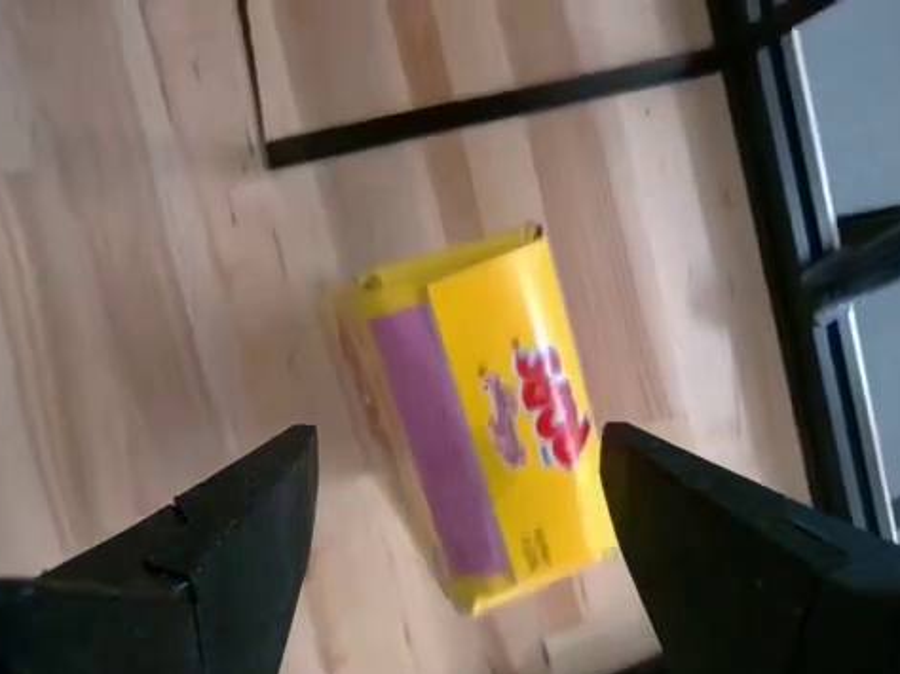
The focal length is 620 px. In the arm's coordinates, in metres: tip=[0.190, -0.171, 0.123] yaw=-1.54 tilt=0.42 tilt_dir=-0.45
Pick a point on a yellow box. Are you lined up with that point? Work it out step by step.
Yellow box: pixel (492, 437)
Spot straight below the gripper: (456, 439)
Gap right in the picture ~ 0.007 m
Gap up in the picture ~ 0.001 m
Picture right, in the arm's axes = (cos(yaw), sin(yaw)) = (cos(-1.54), sin(-1.54)) = (0.031, -1.000)
Picture up, in the arm's axes = (-sin(yaw), cos(yaw)) = (1.000, 0.031)
Move = gap right * picture right + gap up * picture up = 0.007 * (0.031, -1.000) + 0.001 * (1.000, 0.031) = (0.001, -0.007) m
Goal = tip + move = (0.190, -0.171) + (0.001, -0.007) = (0.191, -0.178) m
Distance to move = sqrt(0.001**2 + (-0.007)**2) = 0.007 m
Lined up (within 0.02 m)? 0.007 < 0.02, so yes
